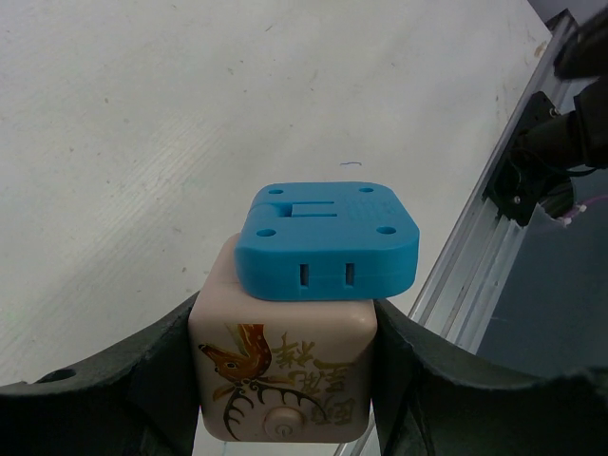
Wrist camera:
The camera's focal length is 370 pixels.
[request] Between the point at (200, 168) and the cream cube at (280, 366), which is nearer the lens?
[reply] The cream cube at (280, 366).
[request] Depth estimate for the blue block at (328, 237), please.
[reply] ~106 millimeters.
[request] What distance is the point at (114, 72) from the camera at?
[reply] ~270 millimeters.
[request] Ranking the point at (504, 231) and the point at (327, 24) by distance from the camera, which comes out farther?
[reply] The point at (504, 231).
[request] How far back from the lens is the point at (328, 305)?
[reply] ~106 millimeters.
